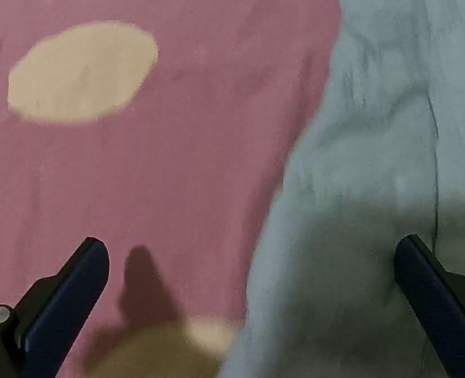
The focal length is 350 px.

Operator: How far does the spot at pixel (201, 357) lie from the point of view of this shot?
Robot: I'd estimate 12.3 cm.
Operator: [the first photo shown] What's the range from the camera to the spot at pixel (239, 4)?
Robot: 22.5 cm or so.
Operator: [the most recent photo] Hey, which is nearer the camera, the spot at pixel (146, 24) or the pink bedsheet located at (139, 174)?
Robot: Closer: the pink bedsheet located at (139, 174)
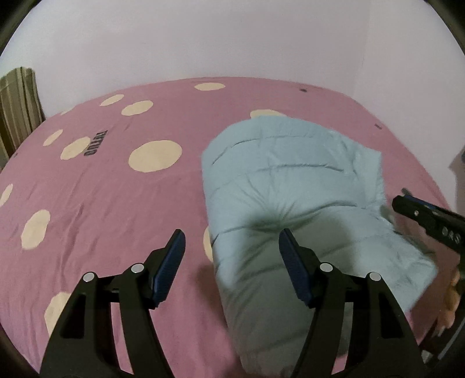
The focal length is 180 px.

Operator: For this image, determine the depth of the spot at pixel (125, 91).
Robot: Depth: 61.3 cm.
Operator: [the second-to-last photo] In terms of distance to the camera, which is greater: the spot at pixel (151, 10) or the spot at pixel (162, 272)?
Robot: The farther one is the spot at pixel (151, 10).
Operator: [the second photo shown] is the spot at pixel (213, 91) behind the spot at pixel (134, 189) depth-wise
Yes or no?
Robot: yes
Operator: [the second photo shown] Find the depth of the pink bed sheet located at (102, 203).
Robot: I'd say 23.4 cm.
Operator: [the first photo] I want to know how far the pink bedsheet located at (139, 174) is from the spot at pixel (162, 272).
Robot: About 4.9 cm.
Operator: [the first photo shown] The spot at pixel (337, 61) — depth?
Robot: 16.2 cm or so.
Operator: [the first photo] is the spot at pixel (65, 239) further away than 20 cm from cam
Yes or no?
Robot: no
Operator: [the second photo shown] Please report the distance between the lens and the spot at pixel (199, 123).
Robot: Estimated at 39.3 cm.
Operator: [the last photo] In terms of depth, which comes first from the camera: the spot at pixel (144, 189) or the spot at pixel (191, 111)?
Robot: The spot at pixel (144, 189) is nearer.
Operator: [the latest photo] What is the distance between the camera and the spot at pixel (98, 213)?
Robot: Approximately 21.9 cm.
